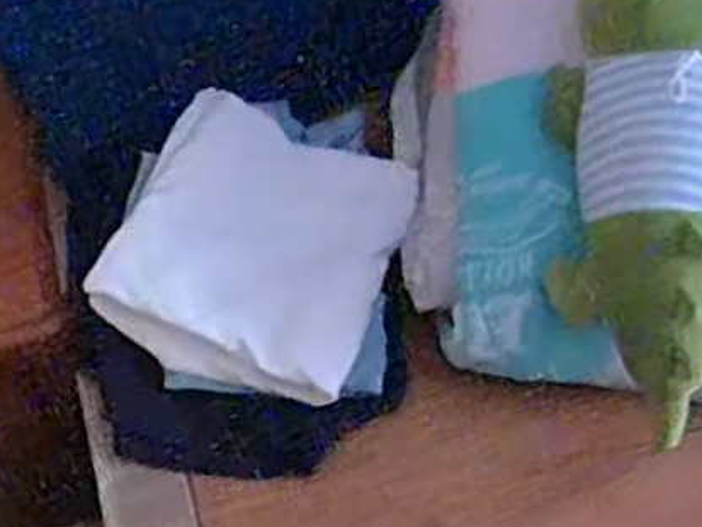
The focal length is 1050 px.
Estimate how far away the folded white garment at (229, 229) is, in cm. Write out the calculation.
Opposite edges: (288, 115), (170, 387)
Physical span ≈ 23.6 cm
Apparent span = √((288 - 170)² + (387 - 115)²) = 296 px
Distance from the camera = focal length · physical span / apparent span = 1050 · 23.6 / 296 = 83.7 cm
